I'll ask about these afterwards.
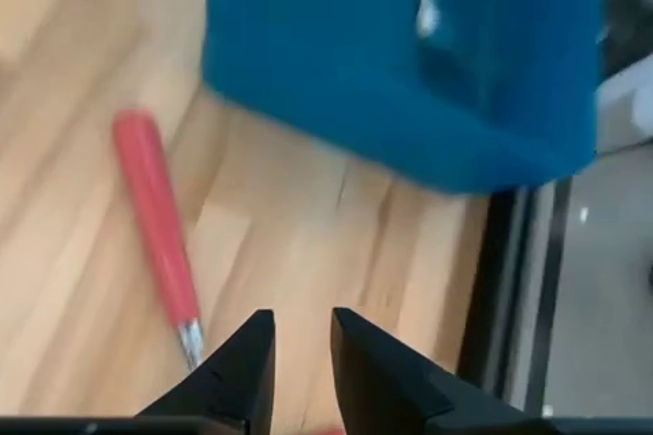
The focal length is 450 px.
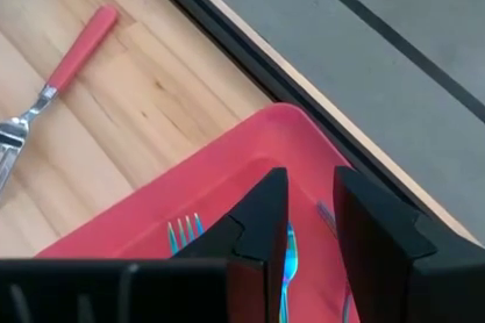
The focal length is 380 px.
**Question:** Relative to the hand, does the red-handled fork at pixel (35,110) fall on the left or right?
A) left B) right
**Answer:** A) left

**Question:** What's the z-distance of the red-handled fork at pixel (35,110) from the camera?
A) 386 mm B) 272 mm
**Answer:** B) 272 mm

